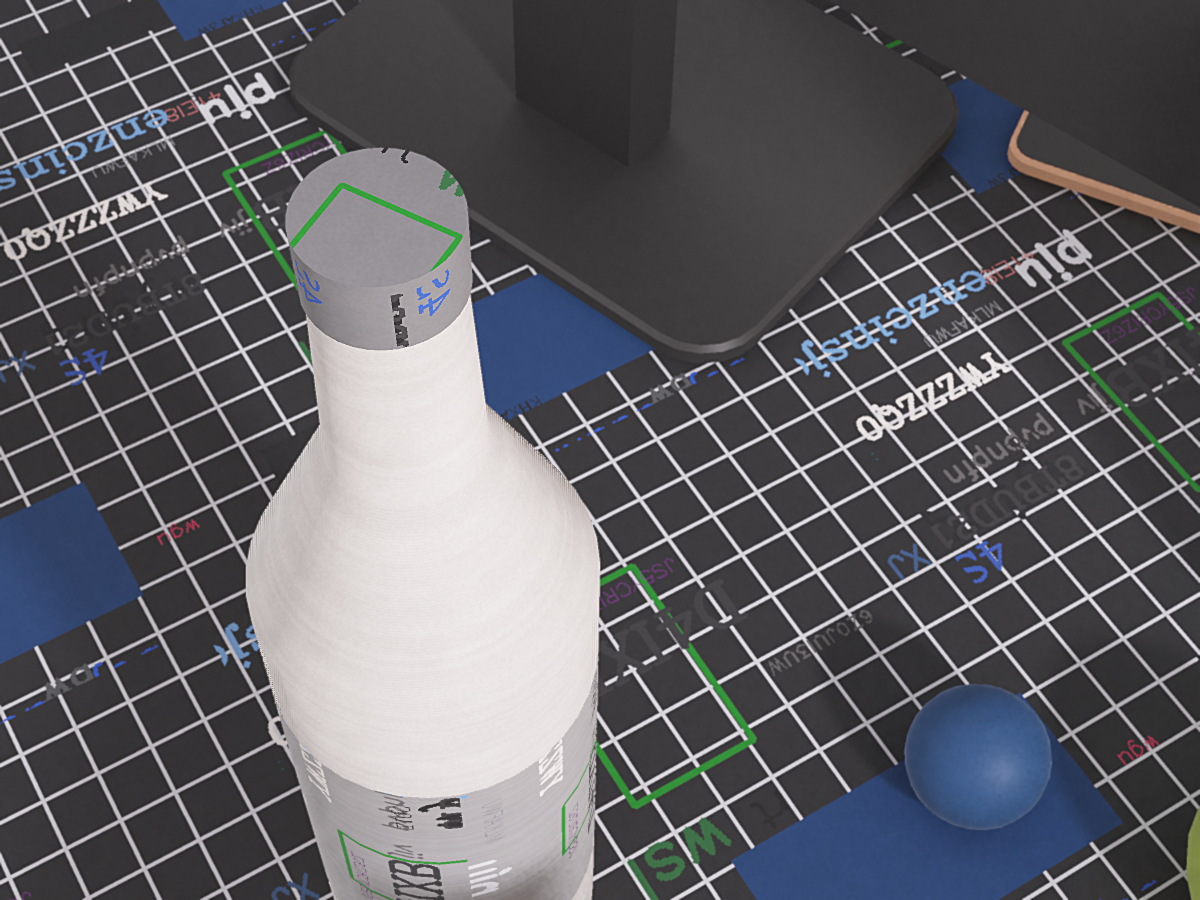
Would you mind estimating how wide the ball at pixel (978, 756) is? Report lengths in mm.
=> 41mm
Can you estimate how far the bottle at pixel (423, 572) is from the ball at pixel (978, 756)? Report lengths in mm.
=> 236mm
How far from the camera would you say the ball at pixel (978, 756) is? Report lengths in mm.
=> 544mm
